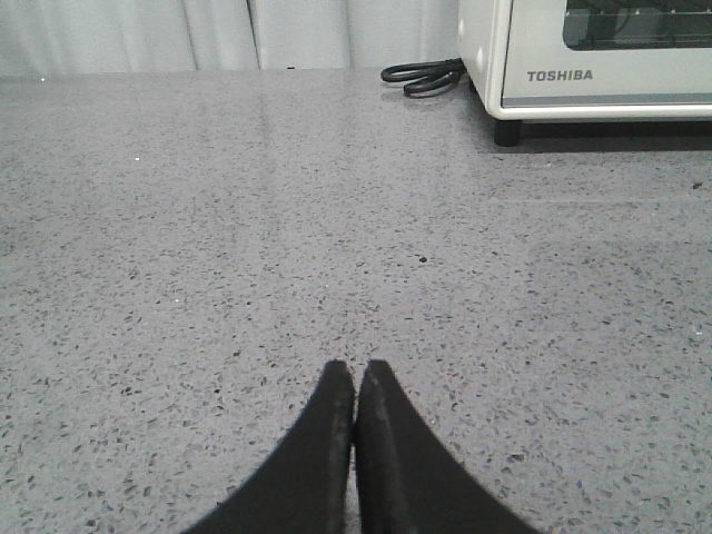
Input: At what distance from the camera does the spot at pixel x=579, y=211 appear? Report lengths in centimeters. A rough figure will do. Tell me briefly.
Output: It's roughly 30 cm from the lens.
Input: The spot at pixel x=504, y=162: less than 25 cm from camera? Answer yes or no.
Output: No
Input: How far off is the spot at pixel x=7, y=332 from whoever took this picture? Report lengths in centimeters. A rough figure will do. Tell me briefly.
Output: About 23 cm from the camera.
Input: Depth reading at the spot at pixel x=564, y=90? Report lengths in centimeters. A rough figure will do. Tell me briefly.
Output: 35 cm.
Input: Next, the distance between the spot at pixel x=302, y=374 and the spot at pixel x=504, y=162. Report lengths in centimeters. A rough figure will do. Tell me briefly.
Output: About 23 cm, straight-line.
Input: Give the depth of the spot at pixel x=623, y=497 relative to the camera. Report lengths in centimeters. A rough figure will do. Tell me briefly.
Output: I'd estimate 16 cm.
